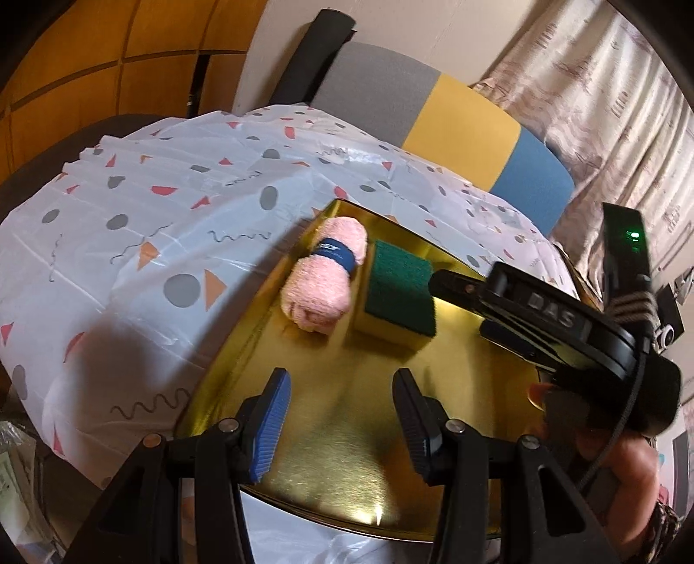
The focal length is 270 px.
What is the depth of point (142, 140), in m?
0.295
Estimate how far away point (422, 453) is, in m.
0.071
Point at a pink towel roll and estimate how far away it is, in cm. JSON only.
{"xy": [314, 298], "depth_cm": 19.9}
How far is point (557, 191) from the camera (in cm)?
78.2
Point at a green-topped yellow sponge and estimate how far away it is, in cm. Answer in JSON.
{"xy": [394, 302], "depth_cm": 22.6}
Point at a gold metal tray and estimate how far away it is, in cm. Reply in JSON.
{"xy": [341, 470], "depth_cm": 15.7}
